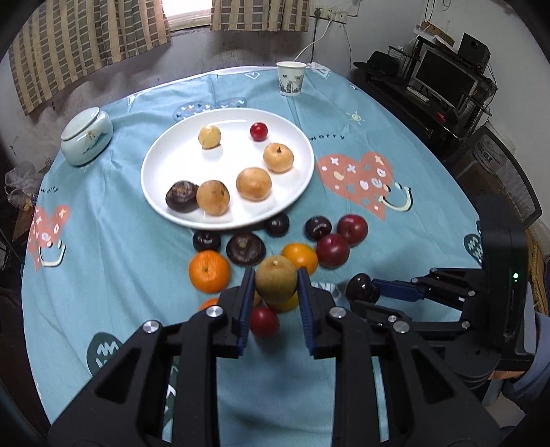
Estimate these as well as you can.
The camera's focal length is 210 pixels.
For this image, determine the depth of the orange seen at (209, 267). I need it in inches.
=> The orange seen at (209, 267) has a depth from the camera of 7.8 in.
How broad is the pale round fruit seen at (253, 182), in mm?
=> The width across the pale round fruit seen at (253, 182) works out to 45 mm.
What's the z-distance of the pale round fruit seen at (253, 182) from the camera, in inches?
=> The pale round fruit seen at (253, 182) has a depth from the camera of 10.0 in.
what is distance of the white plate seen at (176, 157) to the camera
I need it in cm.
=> Along the camera's viewing axis, the white plate seen at (176, 157) is 31.0 cm out.
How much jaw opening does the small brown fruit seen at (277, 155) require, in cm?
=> In reality, the small brown fruit seen at (277, 155) is 4.4 cm wide.
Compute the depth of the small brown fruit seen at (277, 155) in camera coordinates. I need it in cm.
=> Seen from the camera, the small brown fruit seen at (277, 155) lies at a depth of 28.5 cm.
